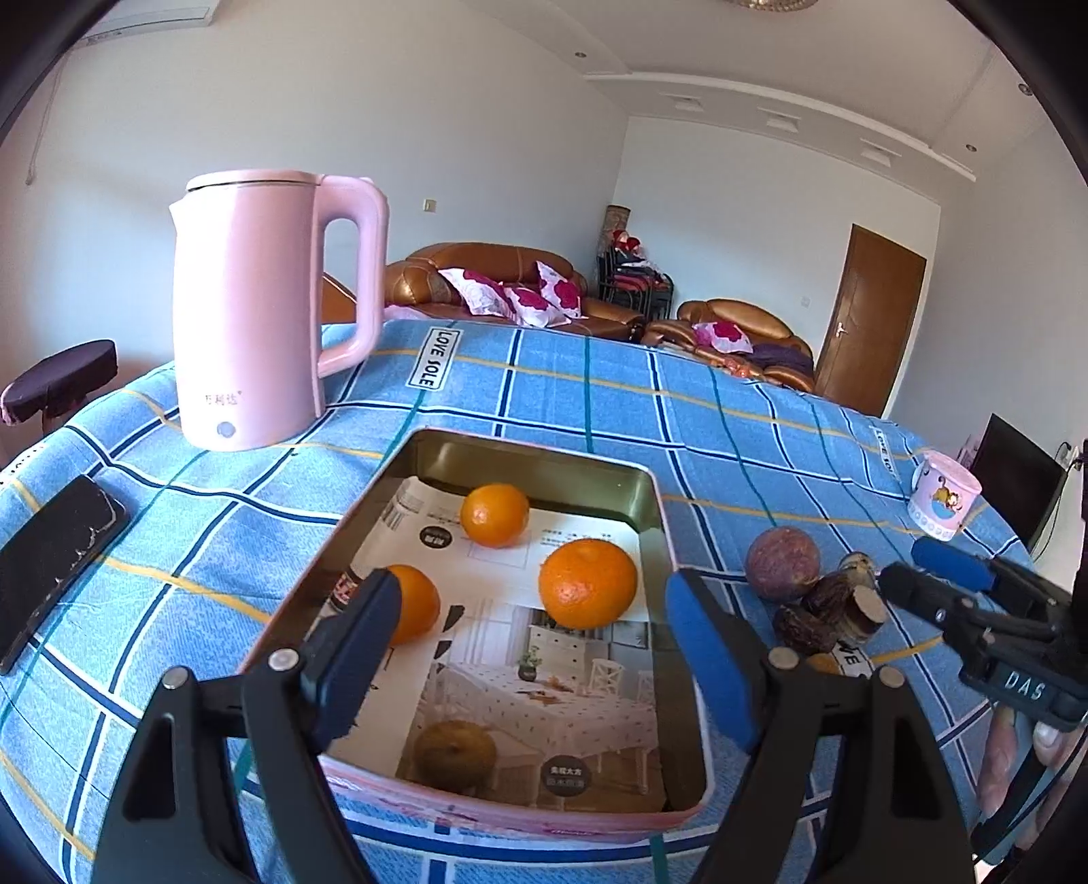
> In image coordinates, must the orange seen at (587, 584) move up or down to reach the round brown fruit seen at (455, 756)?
down
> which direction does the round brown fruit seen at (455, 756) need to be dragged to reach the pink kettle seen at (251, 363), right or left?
left
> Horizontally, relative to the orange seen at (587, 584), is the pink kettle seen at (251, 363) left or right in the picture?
left
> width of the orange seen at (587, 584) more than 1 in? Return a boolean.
true
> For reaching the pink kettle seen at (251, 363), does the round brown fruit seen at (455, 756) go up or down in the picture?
up
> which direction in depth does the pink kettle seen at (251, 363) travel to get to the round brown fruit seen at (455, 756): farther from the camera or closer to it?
closer
